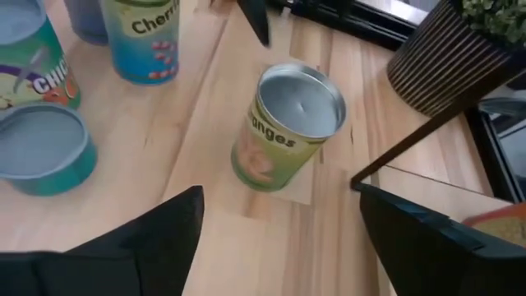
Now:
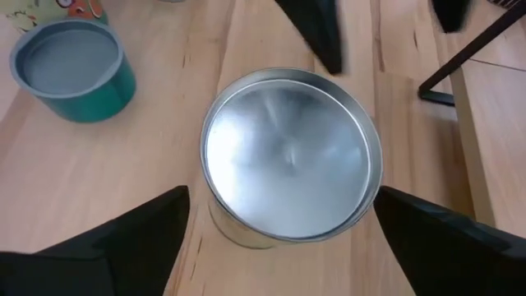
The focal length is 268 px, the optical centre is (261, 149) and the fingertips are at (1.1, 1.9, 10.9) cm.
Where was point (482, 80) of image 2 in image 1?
[393, 184]
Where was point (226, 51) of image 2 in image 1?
[186, 134]
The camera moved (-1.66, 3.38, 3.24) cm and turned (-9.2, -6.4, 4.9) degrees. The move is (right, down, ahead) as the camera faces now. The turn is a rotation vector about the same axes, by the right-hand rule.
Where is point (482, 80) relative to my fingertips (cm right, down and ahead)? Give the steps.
Same point in image 1: (393, 184)
Lens distortion: small
With the camera's turn undone = (393, 184) rotated by (9.2, 6.4, -4.9) degrees = (433, 128)
Shift in x = 433 - 482 = -49 px
Pixels from centre = 433 - 261 = 172 px
Depth = (focal length · move right - pixels from centre · move ahead) / shift = (268 · (-1.66) - 172 · 3.24) / (-49) = (-444.88 - 557.28) / (-49) = -1002.16 / (-49) = 20.5 cm
Right of the camera ≈ 17.2 cm
Down from the camera ≈ -5.3 cm
From the fingertips = (right, down, depth) - fingertips = (17.2, -5.3, 20.5) - (1.1, 1.9, 10.9) = (16.1, -7.2, 9.6) cm
Between the fingers? no
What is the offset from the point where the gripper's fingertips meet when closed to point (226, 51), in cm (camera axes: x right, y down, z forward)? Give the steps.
Same point in image 1: (186, 134)
Lens distortion: small
With the camera's turn undone = (186, 134) rotated by (9.2, 6.4, -4.9) degrees = (213, 96)
Shift in y = 96 - 51 = 45 px
Pixels from centre = 96 - 149 = -53 px
Depth = (focal length · move down - pixels from centre · move ahead) / shift = (268 · 3.38 - (-53) · 3.24) / 45 = (905.84 - (-171.72)) / 45 = 1077.56 / 45 = 23.9 cm
Right of the camera = (x - centre x) · depth / focal length = (226 - 261) · 23.9 / 268 = -3.1 cm
Down from the camera = (y - centre y) · depth / focal length = (51 - 149) · 23.9 / 268 = -8.7 cm
From the fingertips = (right, down, depth) - fingertips = (-3.1, -8.7, 23.9) - (1.1, 1.9, 10.9) = (-4.2, -10.6, 13.0) cm
Between the fingers? no
